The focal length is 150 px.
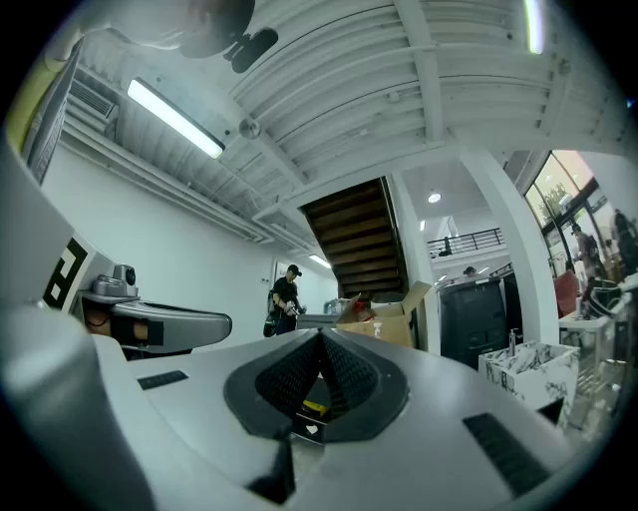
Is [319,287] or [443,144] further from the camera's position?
[319,287]

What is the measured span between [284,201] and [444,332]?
2.38m

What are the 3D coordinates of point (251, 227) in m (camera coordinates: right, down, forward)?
(-1.191, -0.458, 2.482)

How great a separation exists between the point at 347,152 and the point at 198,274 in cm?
275.0

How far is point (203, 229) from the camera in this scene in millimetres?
2161

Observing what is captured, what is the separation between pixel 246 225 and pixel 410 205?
238.6 cm

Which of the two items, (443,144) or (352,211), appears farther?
(352,211)

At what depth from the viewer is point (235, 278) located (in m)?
2.52

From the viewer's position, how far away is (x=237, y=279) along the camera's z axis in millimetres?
2544

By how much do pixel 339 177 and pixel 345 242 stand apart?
120.4 centimetres

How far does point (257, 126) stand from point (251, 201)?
1490mm

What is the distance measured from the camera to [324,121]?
49.17 inches

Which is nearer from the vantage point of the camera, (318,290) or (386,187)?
(386,187)

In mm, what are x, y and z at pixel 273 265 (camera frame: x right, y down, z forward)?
(-1043, 286, 3304)

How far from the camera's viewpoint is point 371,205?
208.6cm

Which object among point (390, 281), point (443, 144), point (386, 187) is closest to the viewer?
point (443, 144)

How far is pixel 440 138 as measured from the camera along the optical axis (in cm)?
111.8

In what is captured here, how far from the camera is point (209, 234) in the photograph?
2.24 metres

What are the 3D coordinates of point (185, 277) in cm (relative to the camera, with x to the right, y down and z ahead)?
(-201.7, 37.2, 181.6)

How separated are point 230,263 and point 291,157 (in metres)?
2.05

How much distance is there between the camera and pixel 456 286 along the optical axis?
3.285 ft

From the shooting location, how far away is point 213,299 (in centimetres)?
211.1

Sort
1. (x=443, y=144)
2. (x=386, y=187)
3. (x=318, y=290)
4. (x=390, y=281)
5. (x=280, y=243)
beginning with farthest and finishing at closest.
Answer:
(x=318, y=290)
(x=280, y=243)
(x=390, y=281)
(x=386, y=187)
(x=443, y=144)
